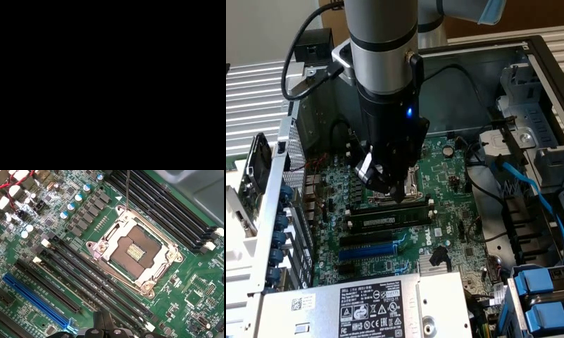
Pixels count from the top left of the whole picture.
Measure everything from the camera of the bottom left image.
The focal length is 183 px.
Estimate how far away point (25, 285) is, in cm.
21.1
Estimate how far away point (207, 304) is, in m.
0.220
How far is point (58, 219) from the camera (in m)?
0.215
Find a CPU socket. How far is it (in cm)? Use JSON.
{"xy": [138, 251], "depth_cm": 21.7}
